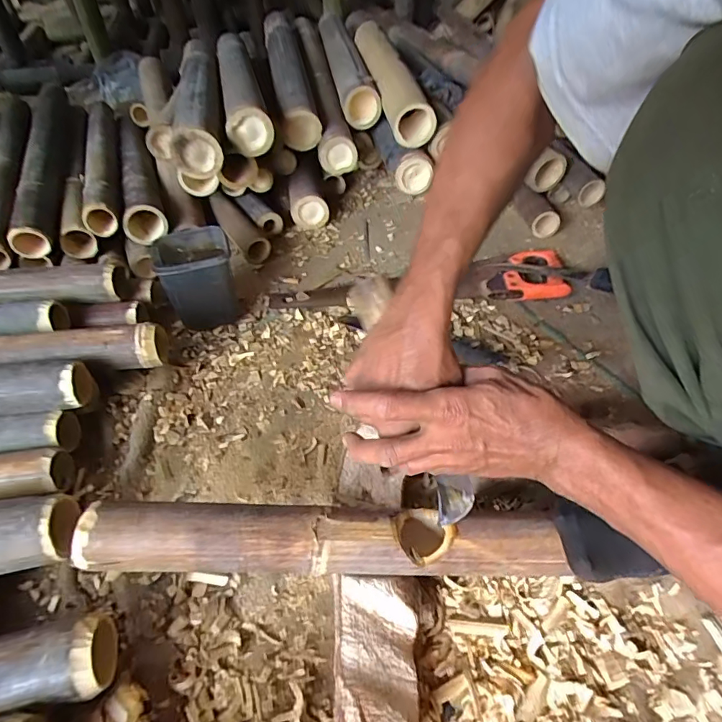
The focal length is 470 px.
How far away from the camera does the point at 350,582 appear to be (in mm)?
445

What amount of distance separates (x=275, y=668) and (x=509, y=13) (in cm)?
193.0

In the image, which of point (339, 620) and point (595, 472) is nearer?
point (595, 472)

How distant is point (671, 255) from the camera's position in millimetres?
245

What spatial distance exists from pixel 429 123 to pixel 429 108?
2.4 cm

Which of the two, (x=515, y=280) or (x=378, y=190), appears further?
(x=378, y=190)

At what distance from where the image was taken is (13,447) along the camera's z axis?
56.0 cm

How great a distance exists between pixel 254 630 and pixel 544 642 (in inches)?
10.95

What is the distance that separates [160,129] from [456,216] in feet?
2.244

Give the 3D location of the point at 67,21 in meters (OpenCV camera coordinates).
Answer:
(-1.157, -1.338, 1.871)

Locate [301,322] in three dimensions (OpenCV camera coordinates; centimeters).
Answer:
(-9.4, -6.1, 75.4)

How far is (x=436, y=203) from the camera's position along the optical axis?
0.365 metres

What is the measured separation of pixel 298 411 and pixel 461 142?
0.401m

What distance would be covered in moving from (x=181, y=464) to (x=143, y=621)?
0.177 m

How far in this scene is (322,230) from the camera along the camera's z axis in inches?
37.29

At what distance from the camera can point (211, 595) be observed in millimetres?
481

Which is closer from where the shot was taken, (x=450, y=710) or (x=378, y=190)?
(x=450, y=710)

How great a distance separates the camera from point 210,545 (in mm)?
410

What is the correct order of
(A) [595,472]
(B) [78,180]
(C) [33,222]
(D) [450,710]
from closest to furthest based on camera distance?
(A) [595,472]
(D) [450,710]
(C) [33,222]
(B) [78,180]

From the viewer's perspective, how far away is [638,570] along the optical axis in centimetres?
41.6

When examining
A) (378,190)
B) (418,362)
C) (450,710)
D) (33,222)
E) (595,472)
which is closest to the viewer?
(595,472)

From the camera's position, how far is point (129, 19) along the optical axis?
73.55 inches

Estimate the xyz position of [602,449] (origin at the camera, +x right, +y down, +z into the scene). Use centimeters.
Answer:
(16.3, 6.0, 32.0)
